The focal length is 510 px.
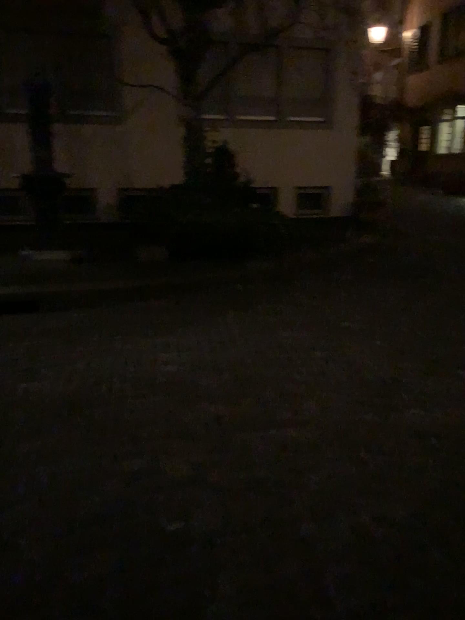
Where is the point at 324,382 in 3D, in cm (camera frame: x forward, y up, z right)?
(318, -49, 57)

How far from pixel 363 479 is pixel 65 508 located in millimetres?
1237

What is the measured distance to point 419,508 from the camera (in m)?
2.04

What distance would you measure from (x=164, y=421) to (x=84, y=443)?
0.42 m

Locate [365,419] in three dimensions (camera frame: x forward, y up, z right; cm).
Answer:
(274, -62, 71)

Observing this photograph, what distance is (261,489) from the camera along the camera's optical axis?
215 cm

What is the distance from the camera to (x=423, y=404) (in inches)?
115

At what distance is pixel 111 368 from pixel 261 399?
41.5 inches

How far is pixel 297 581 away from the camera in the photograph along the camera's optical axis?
1688 mm

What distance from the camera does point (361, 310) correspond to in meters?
4.64

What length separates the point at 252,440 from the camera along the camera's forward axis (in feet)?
8.27

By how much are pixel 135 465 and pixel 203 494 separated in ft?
1.23

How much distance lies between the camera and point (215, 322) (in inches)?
170

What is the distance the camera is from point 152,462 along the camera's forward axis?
233cm

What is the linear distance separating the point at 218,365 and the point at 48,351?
48.6 inches

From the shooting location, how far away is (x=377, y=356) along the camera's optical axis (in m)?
3.59

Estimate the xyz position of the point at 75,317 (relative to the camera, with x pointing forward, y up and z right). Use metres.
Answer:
(4.47, -0.12, -1.36)
